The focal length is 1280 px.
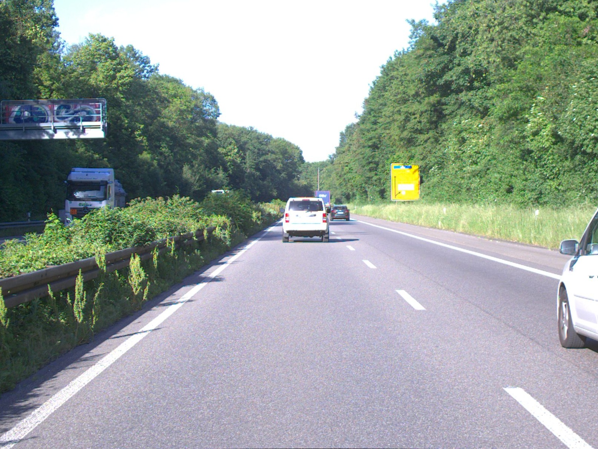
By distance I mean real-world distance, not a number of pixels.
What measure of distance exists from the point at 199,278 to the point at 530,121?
129 feet

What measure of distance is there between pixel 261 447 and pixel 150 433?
2.69 ft

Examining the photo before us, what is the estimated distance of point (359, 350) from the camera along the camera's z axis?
13176 millimetres

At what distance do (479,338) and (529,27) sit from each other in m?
56.2

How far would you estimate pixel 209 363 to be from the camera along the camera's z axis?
1203cm

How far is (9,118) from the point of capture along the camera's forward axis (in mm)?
75360

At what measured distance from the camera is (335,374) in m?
11.3

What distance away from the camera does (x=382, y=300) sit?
19.7 metres

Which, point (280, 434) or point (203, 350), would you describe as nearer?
point (280, 434)

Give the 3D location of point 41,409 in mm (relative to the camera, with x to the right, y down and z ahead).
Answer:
(-1878, 1337, 9365)

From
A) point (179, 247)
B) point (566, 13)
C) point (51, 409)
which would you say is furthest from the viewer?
point (566, 13)

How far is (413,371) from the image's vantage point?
1155 centimetres

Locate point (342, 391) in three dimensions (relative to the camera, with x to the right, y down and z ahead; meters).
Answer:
(0.35, 1.33, 10.30)

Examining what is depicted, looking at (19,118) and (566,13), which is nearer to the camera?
(566,13)

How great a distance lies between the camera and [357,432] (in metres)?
8.55

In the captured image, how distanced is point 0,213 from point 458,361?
69037 millimetres

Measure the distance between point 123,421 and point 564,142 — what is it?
52692 millimetres

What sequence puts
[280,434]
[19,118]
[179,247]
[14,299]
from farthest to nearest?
[19,118] → [179,247] → [14,299] → [280,434]

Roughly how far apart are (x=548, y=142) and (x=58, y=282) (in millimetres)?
46735

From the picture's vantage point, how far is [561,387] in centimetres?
1054

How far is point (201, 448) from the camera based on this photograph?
26.1 ft

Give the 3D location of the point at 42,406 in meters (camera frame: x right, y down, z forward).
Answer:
(-1.90, 1.33, 9.50)

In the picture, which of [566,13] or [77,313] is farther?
[566,13]
